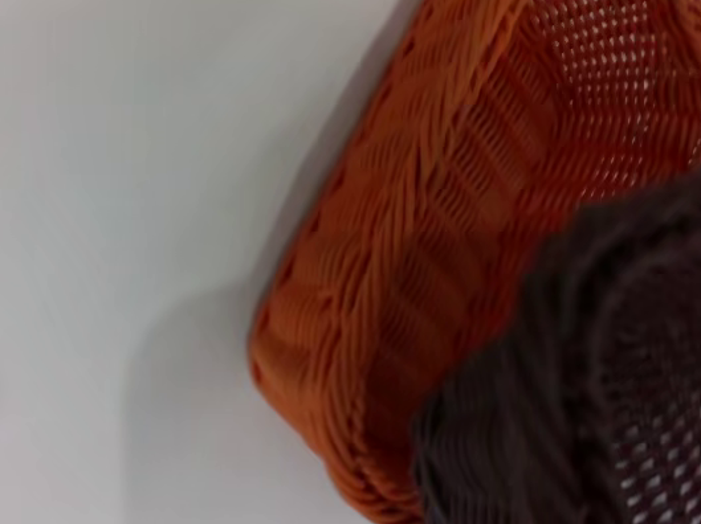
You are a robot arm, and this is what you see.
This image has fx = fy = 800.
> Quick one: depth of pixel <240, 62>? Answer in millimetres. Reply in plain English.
Depth: 326 millimetres.
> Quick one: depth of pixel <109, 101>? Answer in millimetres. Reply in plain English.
Depth: 296 millimetres.
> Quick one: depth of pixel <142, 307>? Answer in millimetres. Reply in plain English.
Depth: 325 millimetres.
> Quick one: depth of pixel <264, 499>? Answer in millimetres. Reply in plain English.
Depth: 395 millimetres.
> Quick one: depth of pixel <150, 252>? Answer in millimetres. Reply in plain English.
Depth: 321 millimetres.
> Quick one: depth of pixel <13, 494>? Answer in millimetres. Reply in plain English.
Depth: 302 millimetres.
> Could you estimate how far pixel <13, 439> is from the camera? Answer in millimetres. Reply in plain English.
I'd estimate 299 millimetres.
